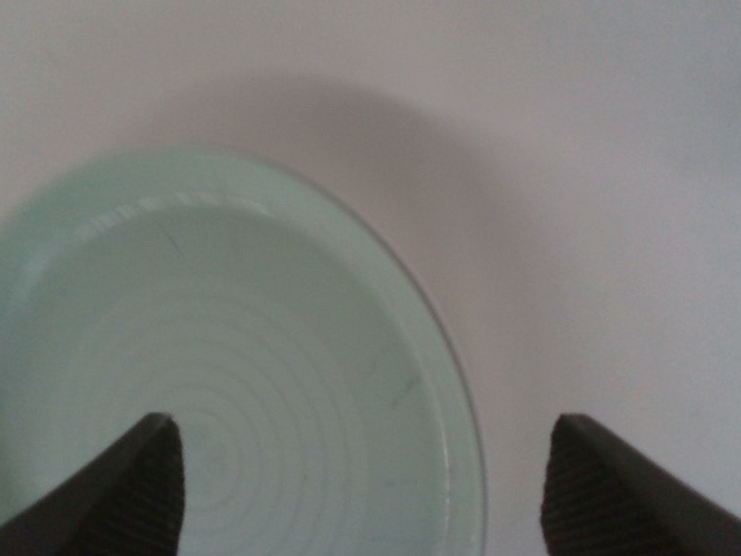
Determine how far the end effector tips are from the pale mint green bowl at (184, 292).
Roughly 4.6 inches.

